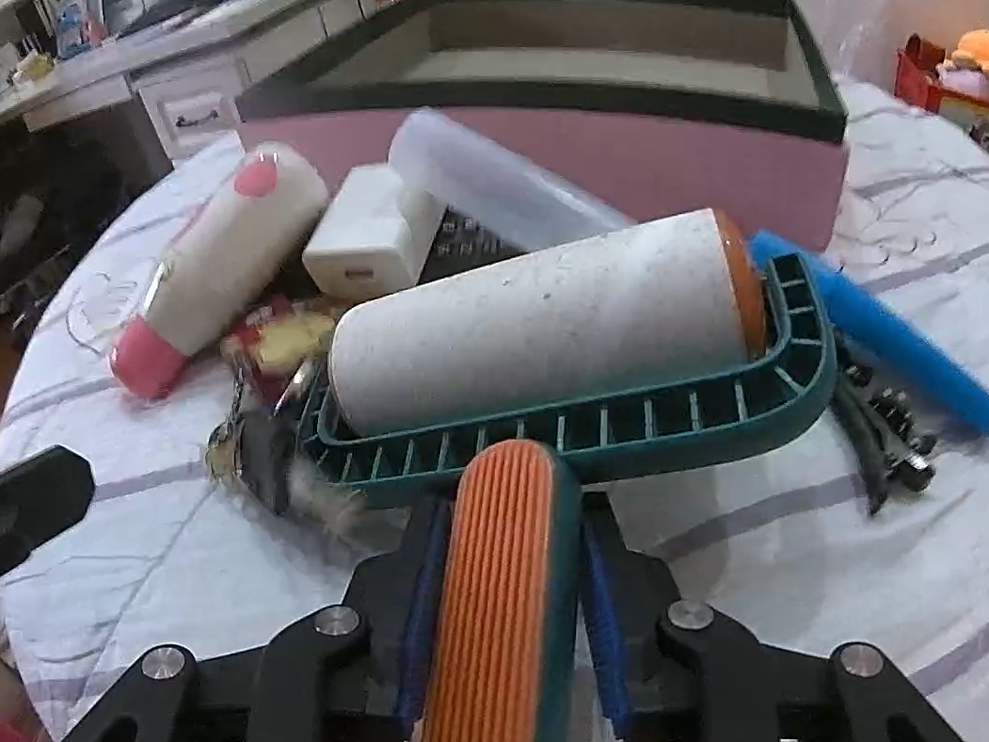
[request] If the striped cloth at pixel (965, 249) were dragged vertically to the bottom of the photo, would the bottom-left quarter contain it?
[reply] no
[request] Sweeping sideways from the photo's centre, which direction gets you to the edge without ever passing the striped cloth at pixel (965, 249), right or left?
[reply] left
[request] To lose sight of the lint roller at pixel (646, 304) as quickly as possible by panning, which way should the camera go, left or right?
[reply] left
